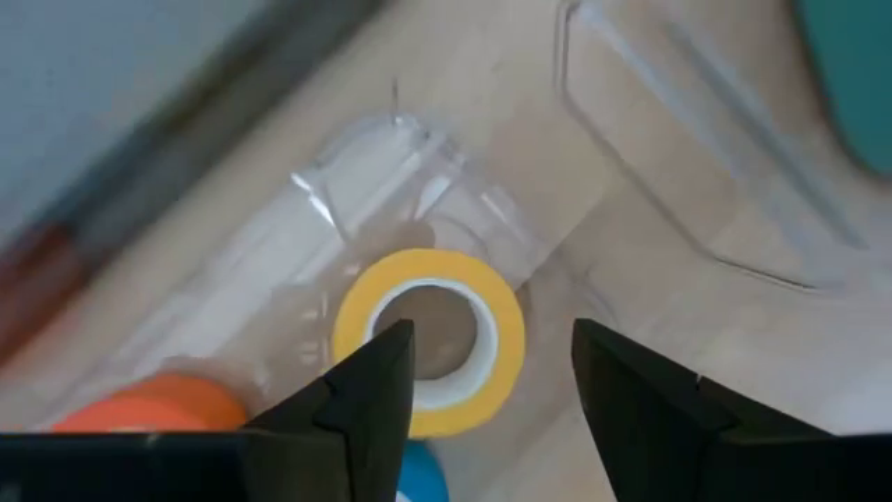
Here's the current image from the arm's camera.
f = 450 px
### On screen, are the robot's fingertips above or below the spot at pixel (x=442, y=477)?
Above

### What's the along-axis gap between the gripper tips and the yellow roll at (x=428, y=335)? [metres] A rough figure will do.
0.05 metres

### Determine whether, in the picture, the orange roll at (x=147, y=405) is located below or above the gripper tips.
Below

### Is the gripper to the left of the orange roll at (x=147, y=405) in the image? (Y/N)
N

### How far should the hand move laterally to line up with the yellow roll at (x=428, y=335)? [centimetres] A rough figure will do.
Left by 2 centimetres

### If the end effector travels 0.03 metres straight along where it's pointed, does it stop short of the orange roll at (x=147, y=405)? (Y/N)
N

